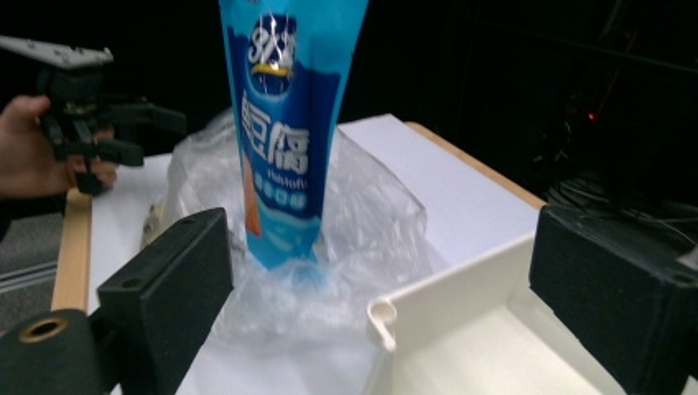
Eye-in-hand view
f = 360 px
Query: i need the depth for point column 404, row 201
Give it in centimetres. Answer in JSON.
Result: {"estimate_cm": 32.8}
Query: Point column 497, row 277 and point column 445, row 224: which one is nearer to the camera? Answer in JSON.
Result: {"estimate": "point column 497, row 277"}
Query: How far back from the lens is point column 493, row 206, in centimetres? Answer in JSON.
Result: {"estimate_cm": 47.4}
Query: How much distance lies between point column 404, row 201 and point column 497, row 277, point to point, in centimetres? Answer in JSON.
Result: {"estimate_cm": 10.2}
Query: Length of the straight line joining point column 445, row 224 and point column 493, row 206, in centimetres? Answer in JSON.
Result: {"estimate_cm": 8.6}
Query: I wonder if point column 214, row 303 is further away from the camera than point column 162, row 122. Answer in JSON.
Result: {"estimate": false}
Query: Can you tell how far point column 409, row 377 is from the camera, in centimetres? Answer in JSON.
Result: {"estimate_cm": 27.3}
